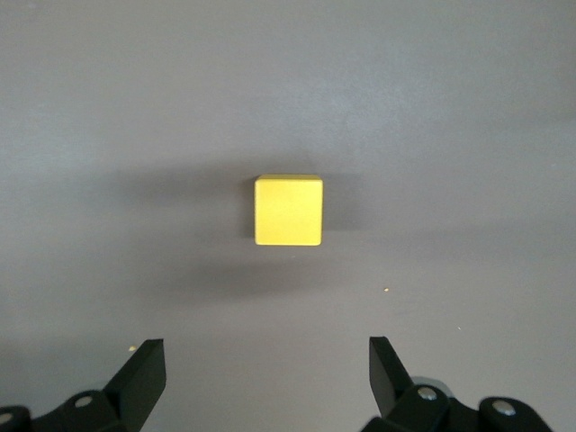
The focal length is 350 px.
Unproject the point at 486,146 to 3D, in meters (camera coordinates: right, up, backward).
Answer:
(0.165, 0.060, -0.290)

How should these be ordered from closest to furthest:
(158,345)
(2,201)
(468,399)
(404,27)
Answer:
(158,345), (404,27), (2,201), (468,399)

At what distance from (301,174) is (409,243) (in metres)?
0.114

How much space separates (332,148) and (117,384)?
0.756ft

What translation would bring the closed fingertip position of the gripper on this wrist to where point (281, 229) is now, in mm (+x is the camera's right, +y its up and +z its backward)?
(4, 51, -96)

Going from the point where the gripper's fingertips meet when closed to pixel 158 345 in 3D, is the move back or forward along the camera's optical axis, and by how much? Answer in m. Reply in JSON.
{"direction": "back", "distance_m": 0.022}

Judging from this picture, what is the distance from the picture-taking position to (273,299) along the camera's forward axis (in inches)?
12.61

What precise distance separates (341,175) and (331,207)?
0.028m

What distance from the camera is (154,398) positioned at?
0.450 ft

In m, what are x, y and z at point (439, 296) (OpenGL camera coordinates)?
(0.137, -0.073, -0.319)

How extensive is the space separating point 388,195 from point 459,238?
7.5 centimetres

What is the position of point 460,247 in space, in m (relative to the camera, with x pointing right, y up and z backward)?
(0.152, -0.026, -0.309)

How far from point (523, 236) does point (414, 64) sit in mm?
178

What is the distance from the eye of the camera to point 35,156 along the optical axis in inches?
11.60

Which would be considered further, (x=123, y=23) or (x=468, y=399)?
(x=468, y=399)

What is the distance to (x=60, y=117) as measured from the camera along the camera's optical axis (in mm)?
288

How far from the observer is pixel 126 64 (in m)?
0.279

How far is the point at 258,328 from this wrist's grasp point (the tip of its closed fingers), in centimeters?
16.9

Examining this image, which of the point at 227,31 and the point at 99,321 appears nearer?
the point at 227,31

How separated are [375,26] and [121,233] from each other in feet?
0.904

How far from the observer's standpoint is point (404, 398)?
10.3 cm

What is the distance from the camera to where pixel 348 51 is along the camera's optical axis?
0.276 m

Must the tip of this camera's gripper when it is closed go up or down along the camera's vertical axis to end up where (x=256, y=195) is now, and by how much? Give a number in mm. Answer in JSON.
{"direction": "up", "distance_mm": 76}

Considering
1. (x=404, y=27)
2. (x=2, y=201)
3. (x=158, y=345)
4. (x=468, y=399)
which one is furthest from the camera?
(x=468, y=399)

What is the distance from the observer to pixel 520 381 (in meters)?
0.336

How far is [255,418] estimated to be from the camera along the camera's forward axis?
1.136 feet
